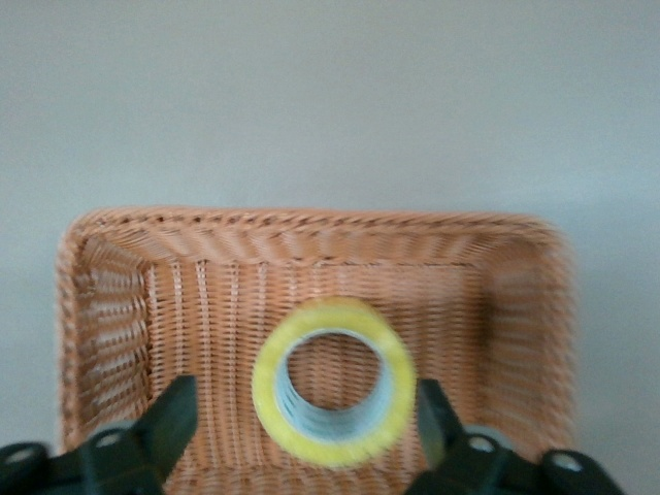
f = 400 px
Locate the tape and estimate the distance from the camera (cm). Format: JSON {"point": [310, 446], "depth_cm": 28.0}
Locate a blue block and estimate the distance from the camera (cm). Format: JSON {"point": null, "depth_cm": null}
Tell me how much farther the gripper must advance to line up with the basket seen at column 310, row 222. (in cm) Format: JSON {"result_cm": 11.2}
